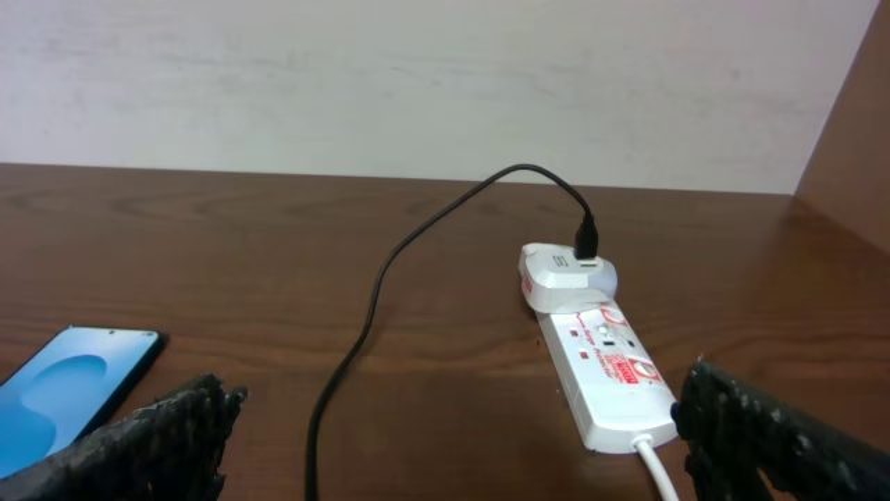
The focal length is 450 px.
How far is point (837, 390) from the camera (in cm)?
33.1
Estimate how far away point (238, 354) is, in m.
0.327
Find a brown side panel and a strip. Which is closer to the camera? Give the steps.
Brown side panel: pixel (855, 127), depth ≈ 55.8 cm
Strip: pixel (601, 361), depth ≈ 30.7 cm
Depths: 30.7 < 55.8
Closer: strip
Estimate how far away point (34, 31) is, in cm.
50.6
